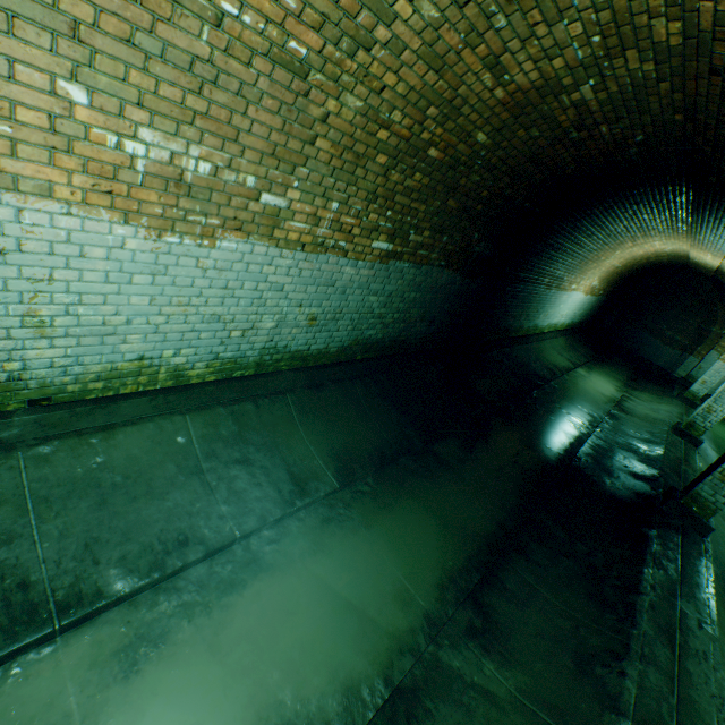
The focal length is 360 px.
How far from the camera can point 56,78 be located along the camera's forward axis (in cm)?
187

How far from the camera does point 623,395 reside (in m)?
12.3

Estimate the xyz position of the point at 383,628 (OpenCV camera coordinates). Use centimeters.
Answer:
(18, 234, 320)

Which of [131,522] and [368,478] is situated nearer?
[131,522]

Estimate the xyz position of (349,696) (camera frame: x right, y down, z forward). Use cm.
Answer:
(-10, 249, 270)

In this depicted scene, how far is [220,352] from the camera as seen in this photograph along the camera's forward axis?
378 cm

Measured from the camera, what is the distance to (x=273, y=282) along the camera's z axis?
3.68 meters

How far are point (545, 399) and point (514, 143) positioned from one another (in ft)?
23.3

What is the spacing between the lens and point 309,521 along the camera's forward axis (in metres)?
3.79

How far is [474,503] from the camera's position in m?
5.02

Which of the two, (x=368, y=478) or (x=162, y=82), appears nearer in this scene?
(x=162, y=82)

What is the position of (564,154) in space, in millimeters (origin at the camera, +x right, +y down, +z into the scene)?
(2549, -2621, 4570)

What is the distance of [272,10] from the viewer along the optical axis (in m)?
2.09

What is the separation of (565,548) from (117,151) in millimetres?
6102

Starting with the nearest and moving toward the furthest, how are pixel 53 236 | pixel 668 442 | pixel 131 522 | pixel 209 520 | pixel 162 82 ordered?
pixel 162 82, pixel 53 236, pixel 131 522, pixel 209 520, pixel 668 442

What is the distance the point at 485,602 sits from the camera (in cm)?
365

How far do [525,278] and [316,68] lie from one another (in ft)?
23.4

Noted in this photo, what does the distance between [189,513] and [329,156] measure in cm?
336

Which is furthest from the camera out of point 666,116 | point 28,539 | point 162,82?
point 666,116

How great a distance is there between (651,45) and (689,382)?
62.3ft

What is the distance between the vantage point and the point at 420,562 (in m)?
3.90

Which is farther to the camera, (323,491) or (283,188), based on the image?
(323,491)

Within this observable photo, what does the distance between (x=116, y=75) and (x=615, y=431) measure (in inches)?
434
